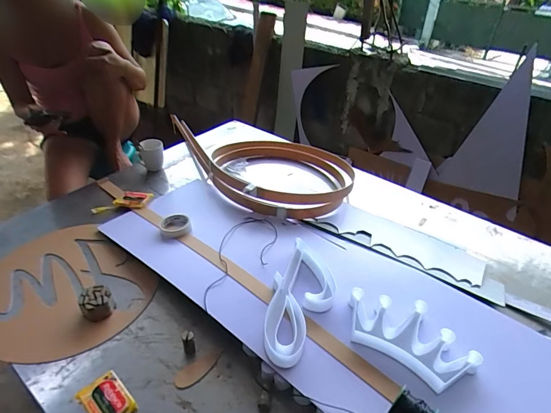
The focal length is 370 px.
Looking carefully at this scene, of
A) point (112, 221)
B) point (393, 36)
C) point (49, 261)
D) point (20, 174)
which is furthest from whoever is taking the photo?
point (20, 174)

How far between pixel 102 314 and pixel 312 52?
1.753 meters

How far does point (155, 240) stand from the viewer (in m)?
1.033

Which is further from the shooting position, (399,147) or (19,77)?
(399,147)

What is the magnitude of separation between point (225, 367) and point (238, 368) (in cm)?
2.9

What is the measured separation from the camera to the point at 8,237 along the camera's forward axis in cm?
107.6

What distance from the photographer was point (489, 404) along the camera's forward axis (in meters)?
0.732

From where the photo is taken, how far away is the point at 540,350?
82.3 centimetres

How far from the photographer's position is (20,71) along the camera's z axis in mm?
1215

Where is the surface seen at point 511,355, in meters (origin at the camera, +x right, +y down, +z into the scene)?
(0.520, 0.328, 0.805)

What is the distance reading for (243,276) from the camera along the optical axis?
921 mm

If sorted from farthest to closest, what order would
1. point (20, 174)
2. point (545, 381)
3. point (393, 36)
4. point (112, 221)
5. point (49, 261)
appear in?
point (20, 174)
point (393, 36)
point (112, 221)
point (49, 261)
point (545, 381)

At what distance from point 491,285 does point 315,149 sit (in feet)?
2.536

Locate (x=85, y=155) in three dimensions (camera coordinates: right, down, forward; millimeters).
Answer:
(-717, -193, 1378)

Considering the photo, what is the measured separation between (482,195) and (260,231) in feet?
4.271

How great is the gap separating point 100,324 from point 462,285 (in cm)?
90.4

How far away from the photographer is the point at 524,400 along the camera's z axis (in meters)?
0.738

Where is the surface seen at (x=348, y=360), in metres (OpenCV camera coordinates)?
(0.156, 0.328, 0.780)

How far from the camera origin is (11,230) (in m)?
1.090

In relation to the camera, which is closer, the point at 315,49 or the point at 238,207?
the point at 238,207

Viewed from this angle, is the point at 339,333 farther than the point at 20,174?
No

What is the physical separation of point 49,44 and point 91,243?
23.98 inches

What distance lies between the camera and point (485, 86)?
1683mm
